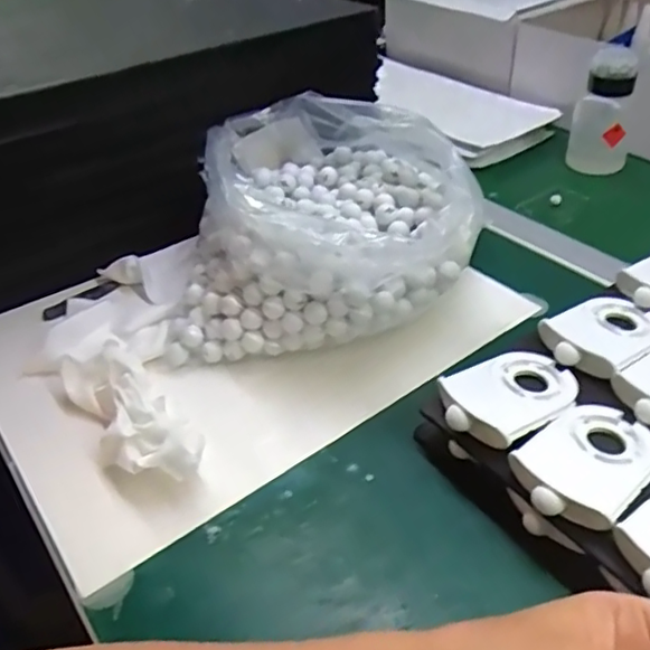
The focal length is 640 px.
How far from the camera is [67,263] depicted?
20.80 inches

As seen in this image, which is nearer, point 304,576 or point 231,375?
point 304,576

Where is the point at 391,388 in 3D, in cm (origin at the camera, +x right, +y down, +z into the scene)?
(4.6, 4.4, 44.7)

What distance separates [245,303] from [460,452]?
0.180m

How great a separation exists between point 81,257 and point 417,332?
285 millimetres

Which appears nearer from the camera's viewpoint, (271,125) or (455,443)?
(455,443)

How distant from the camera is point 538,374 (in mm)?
403

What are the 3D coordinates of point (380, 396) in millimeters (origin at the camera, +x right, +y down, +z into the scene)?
(38, 49, 442)

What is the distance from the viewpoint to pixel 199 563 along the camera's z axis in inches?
13.89

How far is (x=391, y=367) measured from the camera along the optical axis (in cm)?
45.9

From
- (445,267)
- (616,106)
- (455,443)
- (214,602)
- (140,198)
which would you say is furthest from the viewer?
(616,106)

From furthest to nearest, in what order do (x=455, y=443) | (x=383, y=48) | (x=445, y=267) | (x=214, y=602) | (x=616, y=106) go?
(x=383, y=48)
(x=616, y=106)
(x=445, y=267)
(x=455, y=443)
(x=214, y=602)

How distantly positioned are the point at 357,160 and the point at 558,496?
13.86 inches

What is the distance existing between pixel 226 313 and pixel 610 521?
0.278 meters

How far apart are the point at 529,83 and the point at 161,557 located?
0.752 m

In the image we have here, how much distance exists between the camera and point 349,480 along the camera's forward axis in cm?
39.0

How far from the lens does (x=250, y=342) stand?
0.464m

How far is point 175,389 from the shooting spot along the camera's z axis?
1.452 feet

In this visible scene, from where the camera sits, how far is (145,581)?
0.342m

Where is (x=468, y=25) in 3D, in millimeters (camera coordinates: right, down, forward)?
(218, -457, 969)

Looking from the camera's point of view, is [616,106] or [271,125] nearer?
[271,125]

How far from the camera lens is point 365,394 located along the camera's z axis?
44.1 cm

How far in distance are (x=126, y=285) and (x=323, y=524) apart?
28.5 cm
